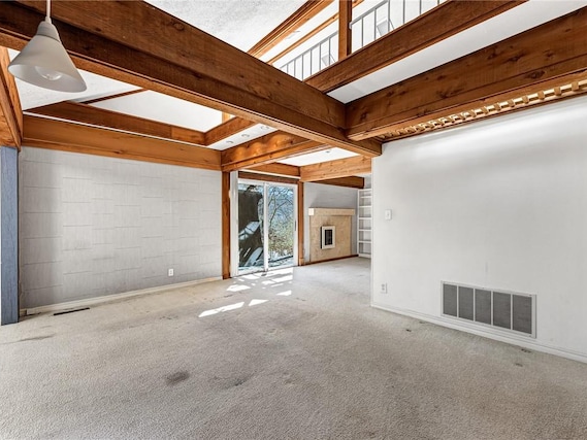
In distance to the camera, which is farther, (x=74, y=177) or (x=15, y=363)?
(x=74, y=177)

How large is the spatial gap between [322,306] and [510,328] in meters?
2.17

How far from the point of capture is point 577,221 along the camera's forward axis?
2390mm

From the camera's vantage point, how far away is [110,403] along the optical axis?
76.3 inches

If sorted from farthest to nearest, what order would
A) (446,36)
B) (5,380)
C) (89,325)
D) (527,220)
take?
(89,325), (527,220), (5,380), (446,36)

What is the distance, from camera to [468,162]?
3038 millimetres

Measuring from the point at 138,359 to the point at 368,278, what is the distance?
4293 mm

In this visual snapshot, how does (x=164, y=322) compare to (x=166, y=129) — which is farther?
(x=166, y=129)

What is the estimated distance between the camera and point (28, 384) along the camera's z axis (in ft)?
7.07

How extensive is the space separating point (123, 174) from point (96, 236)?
1.00 meters

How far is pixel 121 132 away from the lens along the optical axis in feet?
14.1

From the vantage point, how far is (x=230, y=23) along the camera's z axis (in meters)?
2.68

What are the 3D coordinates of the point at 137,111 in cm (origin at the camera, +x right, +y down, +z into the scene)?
(-230, -160, 418)

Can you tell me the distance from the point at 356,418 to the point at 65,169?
4596 mm

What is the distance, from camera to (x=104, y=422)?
5.77 ft

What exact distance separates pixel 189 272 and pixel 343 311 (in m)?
2.93

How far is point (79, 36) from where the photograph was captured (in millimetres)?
1503

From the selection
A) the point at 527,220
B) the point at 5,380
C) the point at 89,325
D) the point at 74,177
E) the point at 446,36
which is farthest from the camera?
the point at 74,177

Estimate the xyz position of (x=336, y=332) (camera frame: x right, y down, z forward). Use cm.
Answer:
(49, 125, 306)

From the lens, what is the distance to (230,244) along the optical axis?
18.8ft

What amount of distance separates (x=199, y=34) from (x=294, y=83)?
848 millimetres

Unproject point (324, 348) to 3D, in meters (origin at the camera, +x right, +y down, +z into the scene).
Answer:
(0.30, 1.25, 2.67)

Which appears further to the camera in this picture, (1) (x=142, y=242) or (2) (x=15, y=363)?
(1) (x=142, y=242)
